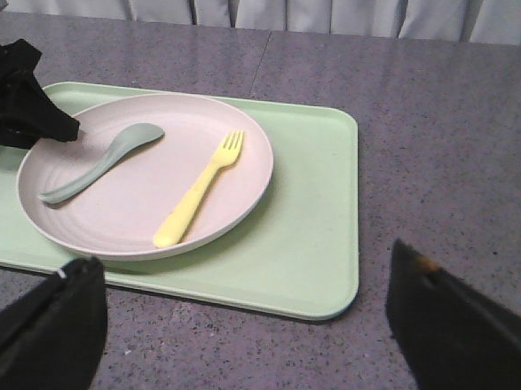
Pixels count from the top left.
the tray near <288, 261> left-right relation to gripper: right
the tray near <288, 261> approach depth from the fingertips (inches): 7.6
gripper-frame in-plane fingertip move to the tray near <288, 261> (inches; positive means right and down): 1.4, 4.6
